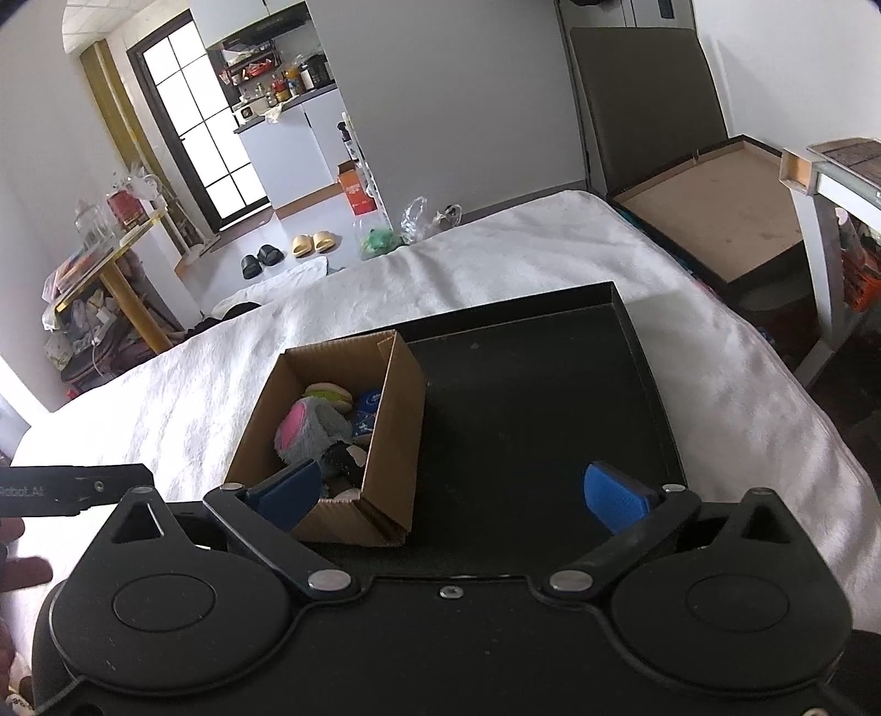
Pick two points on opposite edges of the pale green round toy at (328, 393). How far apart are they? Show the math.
Physical size ≈ 5.6 cm
Endpoints: (309, 385), (353, 405)
Apparent size = √((353 − 309)² + (405 − 385)²) = 48 px
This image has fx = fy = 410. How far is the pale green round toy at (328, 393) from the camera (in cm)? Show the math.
Depth = focal length × physical size ÷ apparent size = 410 × 5.6 ÷ 48 = 47.8 cm
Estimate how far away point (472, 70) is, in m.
1.258
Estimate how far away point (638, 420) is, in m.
0.365
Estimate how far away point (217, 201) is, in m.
2.744
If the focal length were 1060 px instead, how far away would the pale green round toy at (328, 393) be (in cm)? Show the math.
Depth = focal length × physical size ÷ apparent size = 1060 × 5.6 ÷ 48 = 123.7 cm
